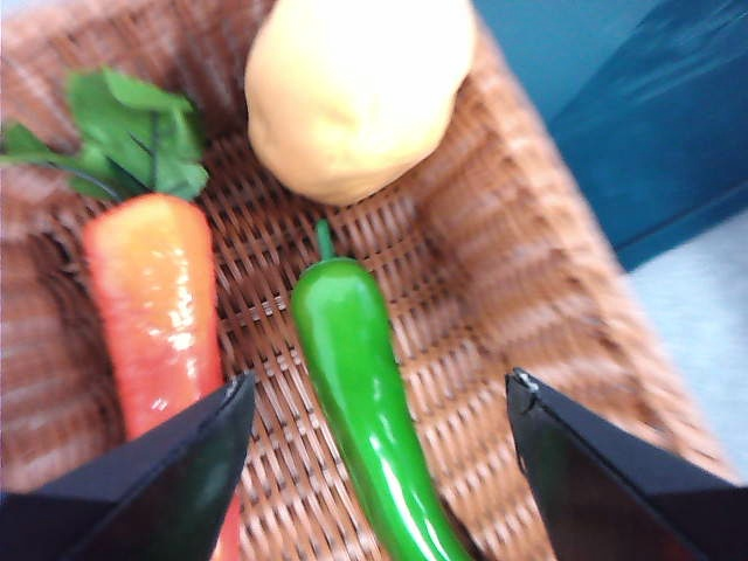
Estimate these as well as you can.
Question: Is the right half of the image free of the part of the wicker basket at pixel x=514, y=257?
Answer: no

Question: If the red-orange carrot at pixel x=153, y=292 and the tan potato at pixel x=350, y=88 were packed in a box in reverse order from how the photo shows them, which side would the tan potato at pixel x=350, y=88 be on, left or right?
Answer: left

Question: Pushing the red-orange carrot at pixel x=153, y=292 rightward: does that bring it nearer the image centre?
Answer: yes

